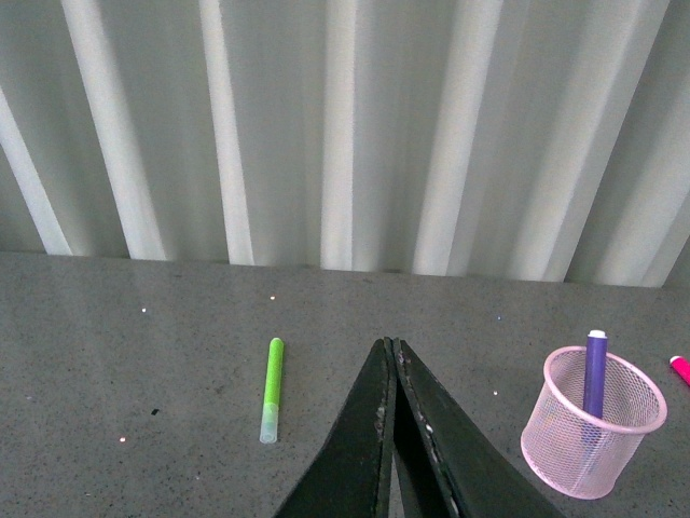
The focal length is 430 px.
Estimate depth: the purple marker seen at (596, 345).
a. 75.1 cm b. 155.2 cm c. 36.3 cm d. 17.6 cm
c
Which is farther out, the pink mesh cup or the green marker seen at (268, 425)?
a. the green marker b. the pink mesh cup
a
